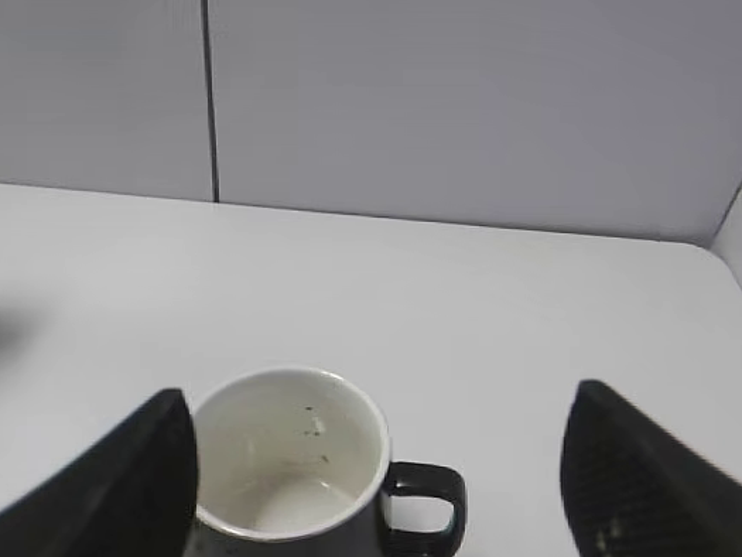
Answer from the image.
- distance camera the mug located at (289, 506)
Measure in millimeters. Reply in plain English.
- 330 mm.
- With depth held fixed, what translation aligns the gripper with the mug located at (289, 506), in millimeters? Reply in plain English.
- Needs 43 mm left and 154 mm down to point at the mug located at (289, 506).
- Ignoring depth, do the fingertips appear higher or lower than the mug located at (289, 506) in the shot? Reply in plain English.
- The fingertips are higher in the shot.
